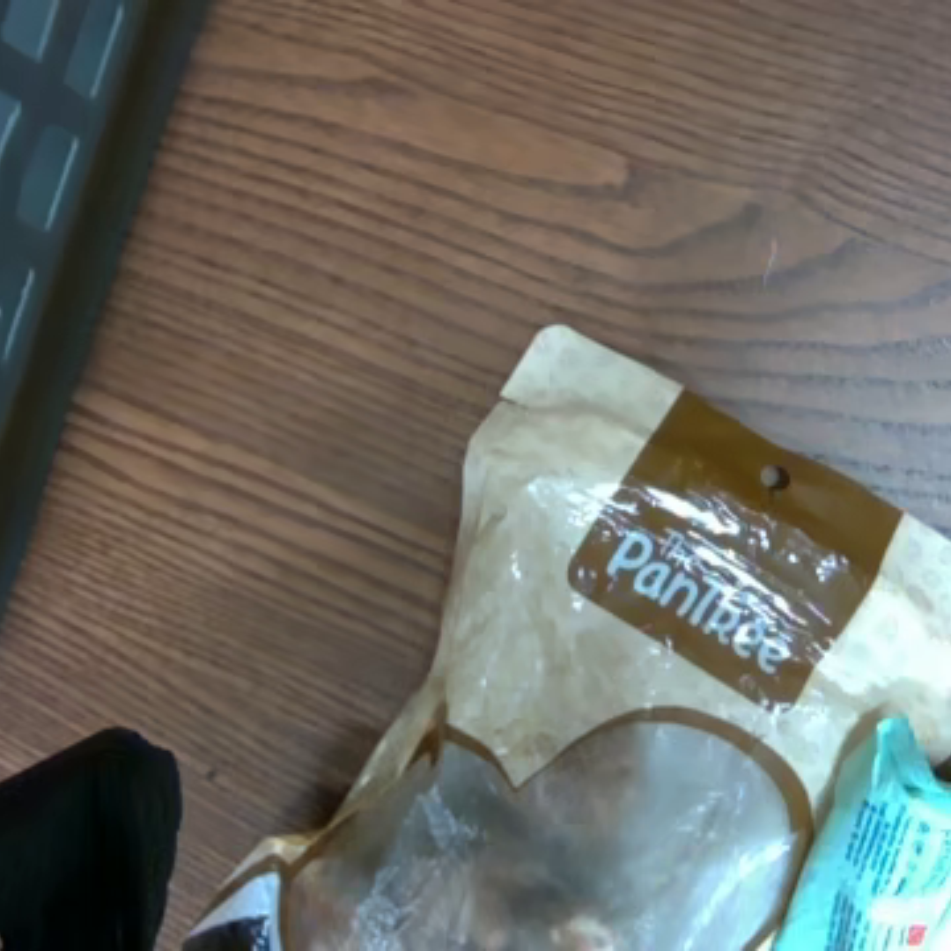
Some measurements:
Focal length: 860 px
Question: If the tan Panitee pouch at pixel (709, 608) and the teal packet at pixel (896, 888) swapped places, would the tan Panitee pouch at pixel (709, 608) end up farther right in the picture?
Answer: Yes

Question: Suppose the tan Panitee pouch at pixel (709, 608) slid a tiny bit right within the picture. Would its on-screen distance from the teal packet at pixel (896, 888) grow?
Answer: No

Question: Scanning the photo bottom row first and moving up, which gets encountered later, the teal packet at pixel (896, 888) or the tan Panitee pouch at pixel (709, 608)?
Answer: The tan Panitee pouch

